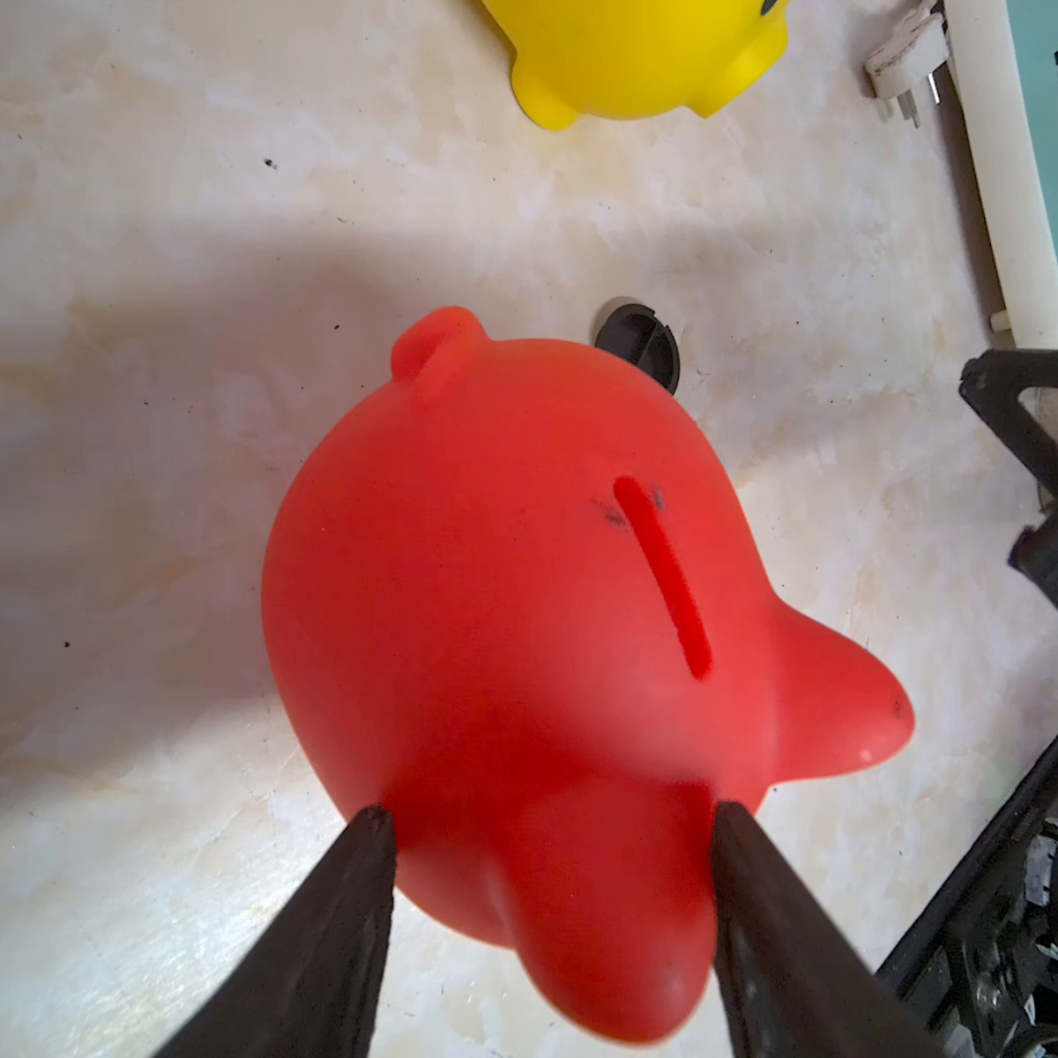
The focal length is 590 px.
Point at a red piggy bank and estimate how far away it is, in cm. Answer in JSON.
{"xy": [551, 674], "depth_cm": 8.8}
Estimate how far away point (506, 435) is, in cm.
10.0
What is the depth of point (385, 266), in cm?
17.8
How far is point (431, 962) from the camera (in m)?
0.17
